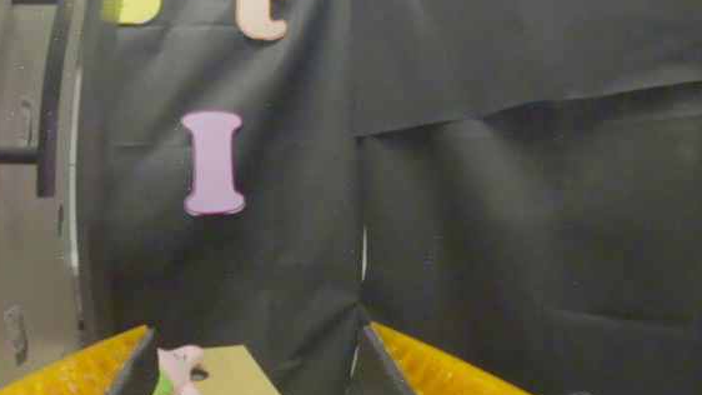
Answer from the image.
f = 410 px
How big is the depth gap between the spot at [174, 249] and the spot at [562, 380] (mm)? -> 364 millimeters
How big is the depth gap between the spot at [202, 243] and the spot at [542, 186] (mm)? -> 324 millimeters
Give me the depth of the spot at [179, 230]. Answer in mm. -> 1011 millimeters
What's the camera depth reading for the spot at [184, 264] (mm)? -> 1025 millimeters
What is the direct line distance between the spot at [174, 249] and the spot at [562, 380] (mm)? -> 999 millimeters
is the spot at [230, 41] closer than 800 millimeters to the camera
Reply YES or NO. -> NO
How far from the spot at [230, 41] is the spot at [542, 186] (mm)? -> 922 millimeters
